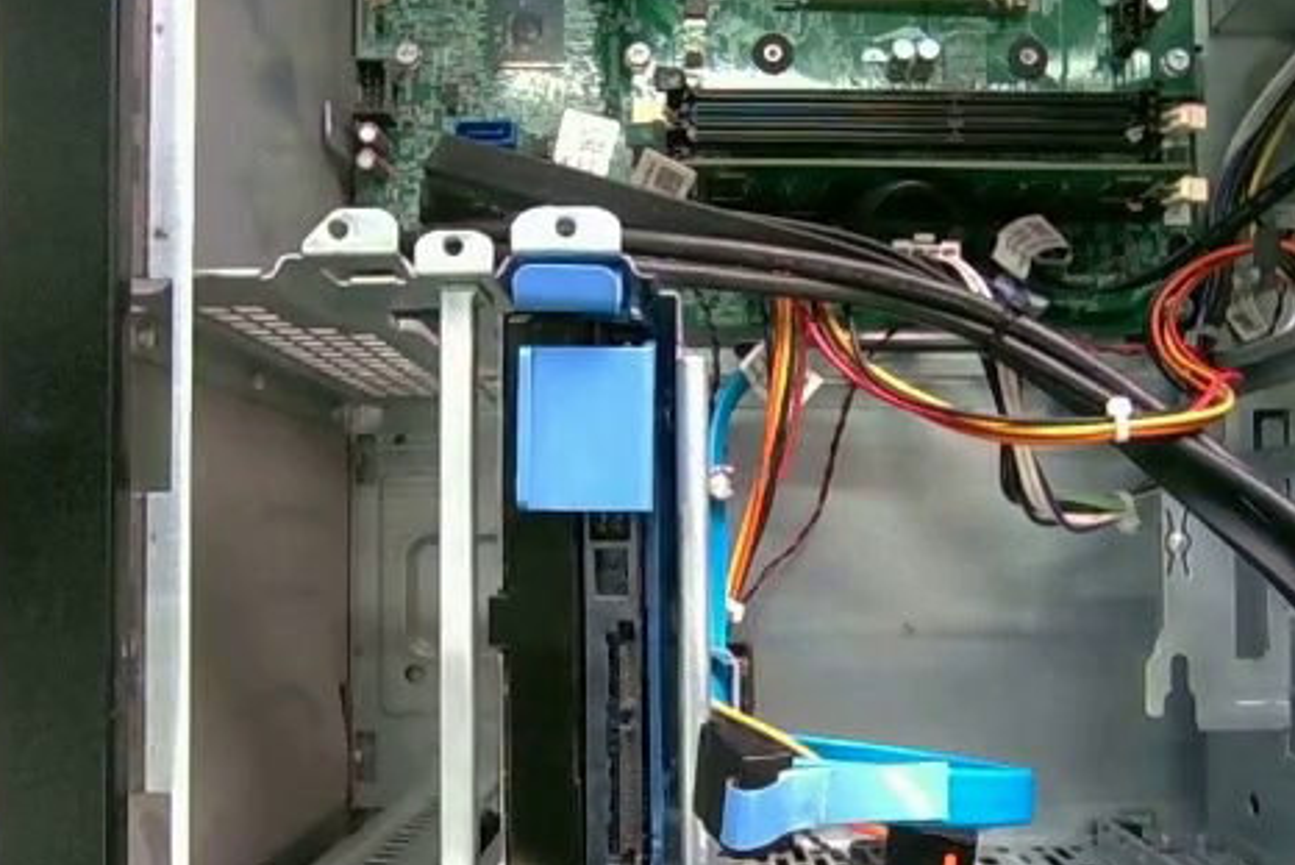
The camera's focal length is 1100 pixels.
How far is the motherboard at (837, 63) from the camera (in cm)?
31.8
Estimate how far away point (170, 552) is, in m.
0.163
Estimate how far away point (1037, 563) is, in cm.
33.5
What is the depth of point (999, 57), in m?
0.321
